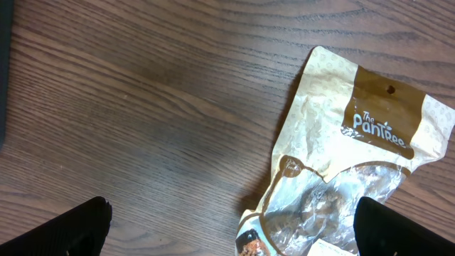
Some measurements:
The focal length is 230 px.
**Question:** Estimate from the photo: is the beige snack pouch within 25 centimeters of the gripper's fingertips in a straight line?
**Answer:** Yes.

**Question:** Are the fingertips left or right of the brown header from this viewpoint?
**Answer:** Left.

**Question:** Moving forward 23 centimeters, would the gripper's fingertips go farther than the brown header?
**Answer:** Yes.

